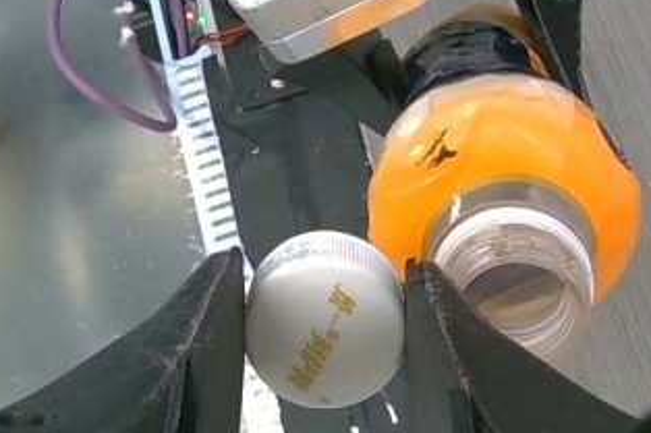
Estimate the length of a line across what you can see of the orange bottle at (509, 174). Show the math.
True size ≈ 6.1 cm
Edges: (405, 111), (632, 249)
Size in the image = √((632 − 405)² + (249 − 111)²) = 266 px
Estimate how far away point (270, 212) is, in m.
0.570
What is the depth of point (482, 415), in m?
0.073
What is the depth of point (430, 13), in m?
0.582
